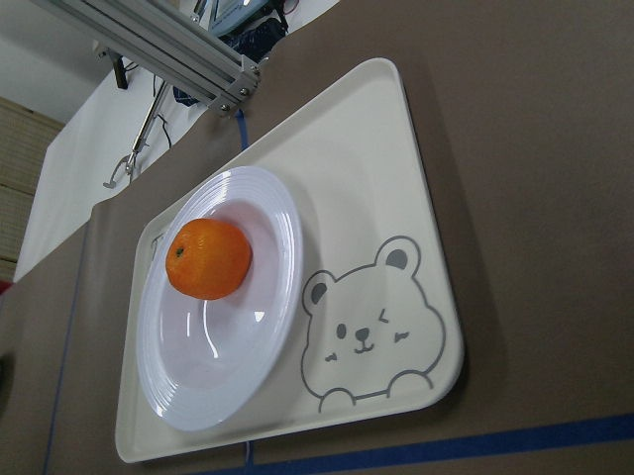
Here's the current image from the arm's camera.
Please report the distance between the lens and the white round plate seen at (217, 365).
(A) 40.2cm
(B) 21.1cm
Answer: A
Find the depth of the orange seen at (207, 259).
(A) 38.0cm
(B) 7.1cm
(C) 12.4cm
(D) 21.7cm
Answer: A
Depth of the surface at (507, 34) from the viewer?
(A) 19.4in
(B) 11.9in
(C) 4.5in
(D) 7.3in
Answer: B
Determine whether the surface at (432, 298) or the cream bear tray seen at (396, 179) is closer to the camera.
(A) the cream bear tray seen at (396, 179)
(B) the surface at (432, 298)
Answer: B
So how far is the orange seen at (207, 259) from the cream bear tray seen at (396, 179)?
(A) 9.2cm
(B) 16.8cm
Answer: B
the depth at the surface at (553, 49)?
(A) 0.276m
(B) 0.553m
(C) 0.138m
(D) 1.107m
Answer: A
